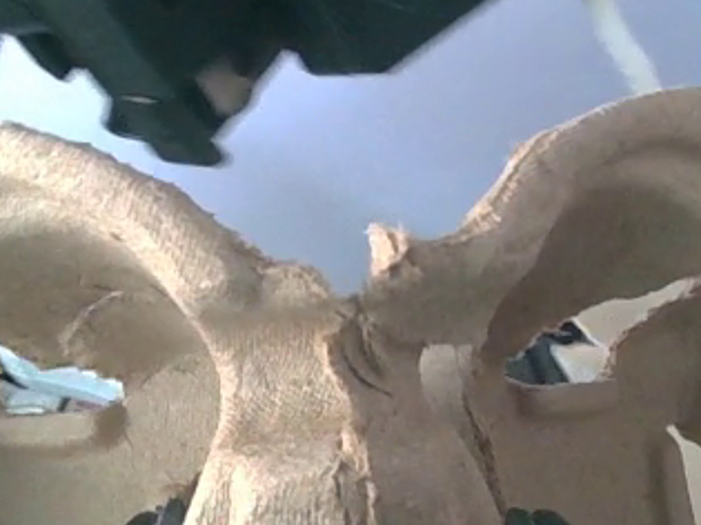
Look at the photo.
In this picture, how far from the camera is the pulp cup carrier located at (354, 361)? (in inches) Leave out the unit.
3.4
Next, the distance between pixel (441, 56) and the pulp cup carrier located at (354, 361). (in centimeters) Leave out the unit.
58.6
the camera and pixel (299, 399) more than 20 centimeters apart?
Nope.
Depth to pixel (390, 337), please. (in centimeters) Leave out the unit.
8.9
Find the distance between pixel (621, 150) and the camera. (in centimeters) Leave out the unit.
9.8
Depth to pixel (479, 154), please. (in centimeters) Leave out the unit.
68.6
